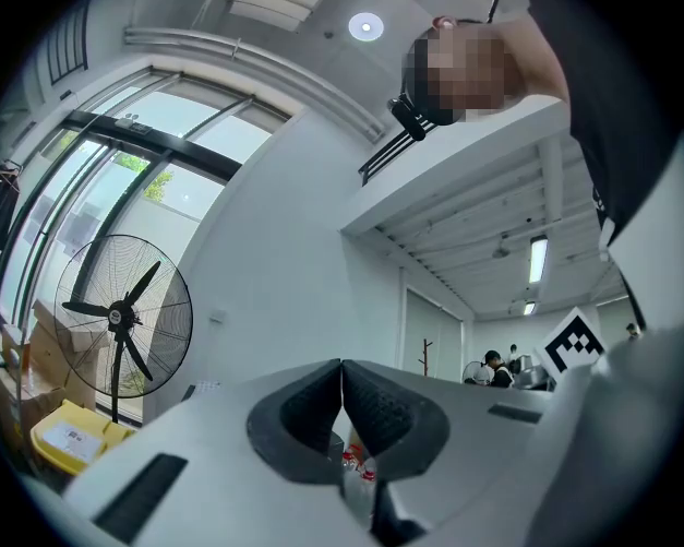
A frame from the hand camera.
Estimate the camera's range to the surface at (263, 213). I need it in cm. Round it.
147 centimetres
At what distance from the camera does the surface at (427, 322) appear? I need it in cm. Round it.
323 centimetres
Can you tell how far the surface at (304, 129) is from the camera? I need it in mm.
2122 millimetres
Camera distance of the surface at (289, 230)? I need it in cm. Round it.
160 centimetres
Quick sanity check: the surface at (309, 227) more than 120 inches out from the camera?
No
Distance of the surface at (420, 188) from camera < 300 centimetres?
Yes
